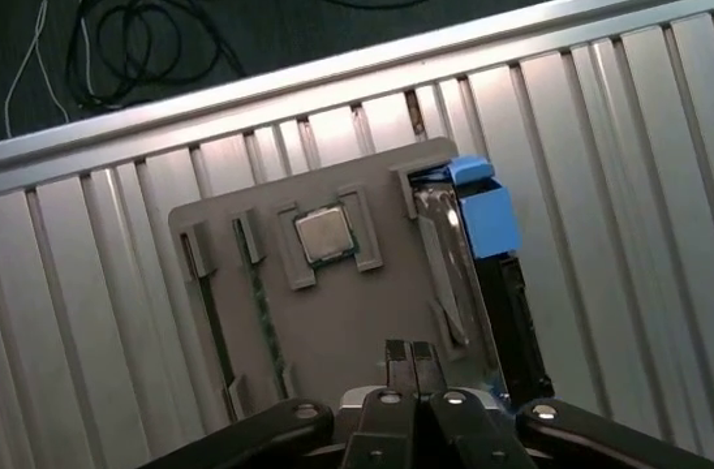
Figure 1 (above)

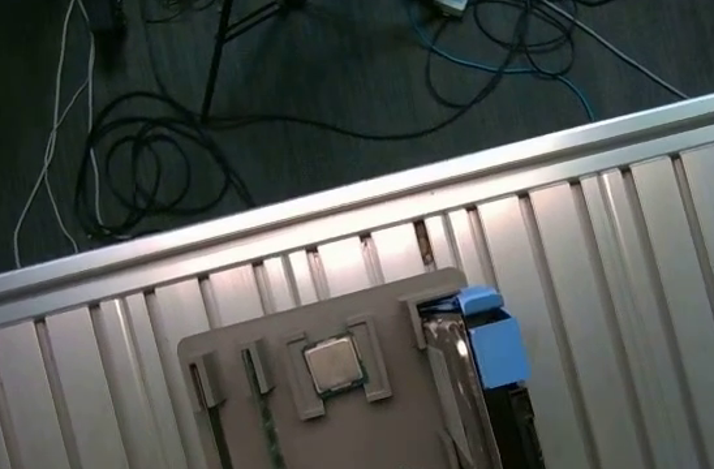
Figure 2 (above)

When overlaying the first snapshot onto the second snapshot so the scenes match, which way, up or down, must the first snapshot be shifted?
down
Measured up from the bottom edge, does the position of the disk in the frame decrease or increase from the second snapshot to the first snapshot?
increase
